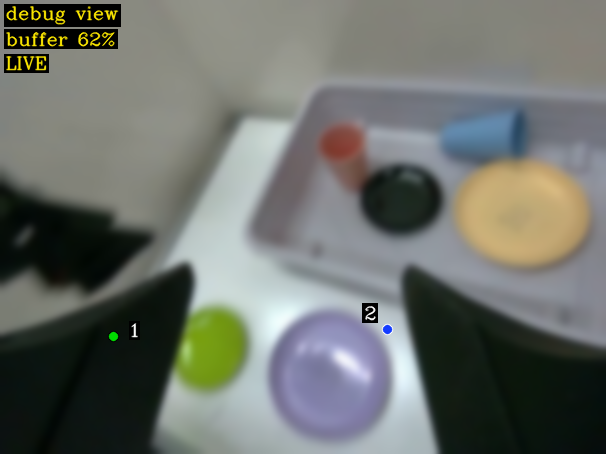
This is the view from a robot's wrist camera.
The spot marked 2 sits 61.6 cm from the camera.
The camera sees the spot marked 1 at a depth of 8.9 cm.
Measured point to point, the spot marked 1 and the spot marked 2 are 57.4 cm apart.
